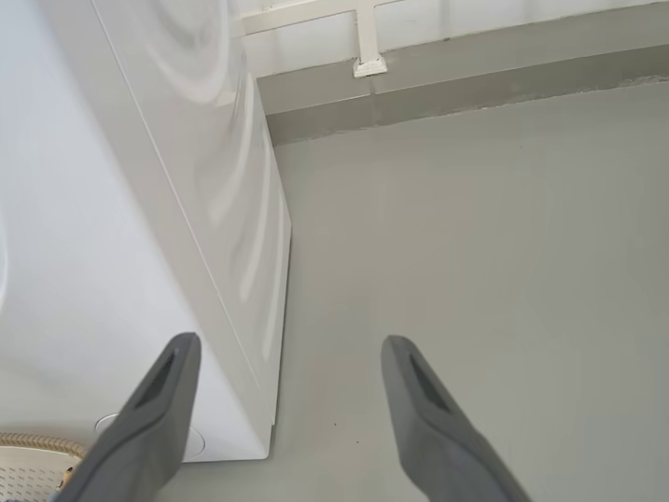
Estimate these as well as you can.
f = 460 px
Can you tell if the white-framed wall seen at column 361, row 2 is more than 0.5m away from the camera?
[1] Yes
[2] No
[1] Yes
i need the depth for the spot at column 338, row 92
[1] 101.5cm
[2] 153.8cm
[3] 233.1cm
[1] 101.5cm
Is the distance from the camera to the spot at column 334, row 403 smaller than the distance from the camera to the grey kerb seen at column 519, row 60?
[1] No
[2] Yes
[2] Yes
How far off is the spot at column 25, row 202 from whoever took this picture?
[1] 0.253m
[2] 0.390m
[1] 0.253m
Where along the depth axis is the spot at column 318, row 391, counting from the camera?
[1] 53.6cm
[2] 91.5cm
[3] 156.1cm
[1] 53.6cm
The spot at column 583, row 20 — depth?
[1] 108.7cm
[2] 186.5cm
[1] 108.7cm
